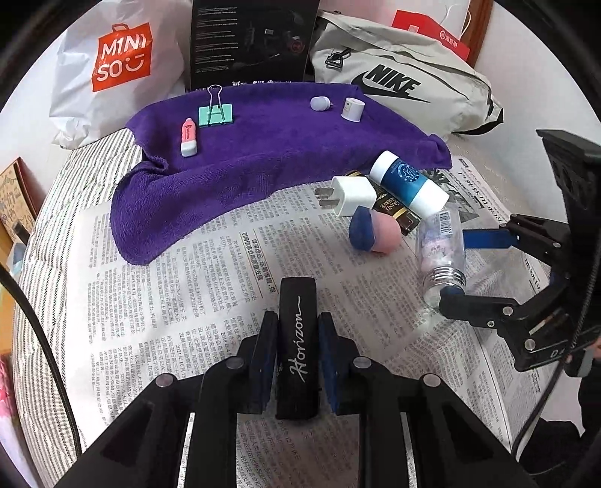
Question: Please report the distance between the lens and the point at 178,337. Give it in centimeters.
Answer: 11.1 centimeters, roughly.

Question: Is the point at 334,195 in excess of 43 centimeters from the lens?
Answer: Nope

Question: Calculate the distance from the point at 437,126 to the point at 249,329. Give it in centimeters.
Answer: About 45.2 centimeters, straight-line.

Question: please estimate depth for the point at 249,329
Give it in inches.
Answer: Estimated at 4.8 inches.

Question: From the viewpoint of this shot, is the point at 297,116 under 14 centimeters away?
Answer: Nope

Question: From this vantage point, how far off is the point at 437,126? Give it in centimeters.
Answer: I'd estimate 31.6 centimeters.

